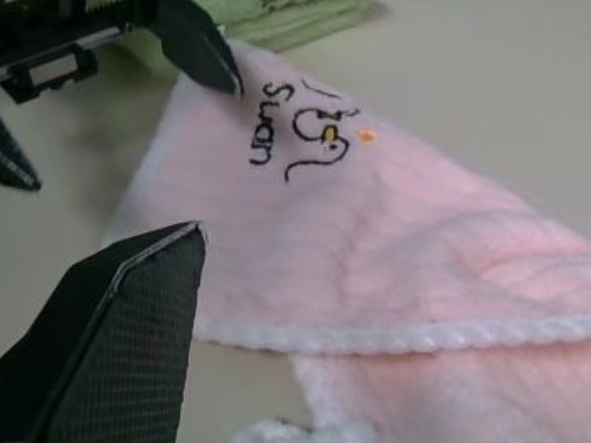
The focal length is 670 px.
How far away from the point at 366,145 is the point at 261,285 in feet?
0.361

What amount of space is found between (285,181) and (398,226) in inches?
2.27

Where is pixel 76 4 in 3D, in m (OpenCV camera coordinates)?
(-0.091, -0.091, 0.285)

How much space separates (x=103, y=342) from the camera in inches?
2.74

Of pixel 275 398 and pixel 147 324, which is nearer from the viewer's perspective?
pixel 147 324

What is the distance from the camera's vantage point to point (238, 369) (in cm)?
23.4

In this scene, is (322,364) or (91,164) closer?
(322,364)

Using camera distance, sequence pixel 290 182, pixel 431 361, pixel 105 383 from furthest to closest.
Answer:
1. pixel 290 182
2. pixel 431 361
3. pixel 105 383

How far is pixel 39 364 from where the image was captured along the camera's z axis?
66 mm

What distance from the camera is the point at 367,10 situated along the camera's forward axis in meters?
0.474

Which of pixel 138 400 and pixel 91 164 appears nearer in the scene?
pixel 138 400

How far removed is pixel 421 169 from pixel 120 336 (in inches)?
10.38

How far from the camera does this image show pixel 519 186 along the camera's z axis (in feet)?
1.024

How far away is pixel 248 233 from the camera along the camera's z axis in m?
0.279

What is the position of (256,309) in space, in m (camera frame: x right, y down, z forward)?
(-0.013, 0.032, 0.247)

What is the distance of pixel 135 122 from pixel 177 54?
62 millimetres

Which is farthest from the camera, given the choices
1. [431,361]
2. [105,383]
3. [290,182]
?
[290,182]

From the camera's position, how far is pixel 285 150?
0.325 metres

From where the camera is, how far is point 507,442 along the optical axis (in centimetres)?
19.9

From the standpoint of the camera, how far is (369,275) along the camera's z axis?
0.840 feet

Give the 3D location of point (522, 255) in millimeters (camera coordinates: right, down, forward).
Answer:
(97, 14, 275)

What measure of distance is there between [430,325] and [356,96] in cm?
18.1

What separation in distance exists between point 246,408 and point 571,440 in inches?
4.15
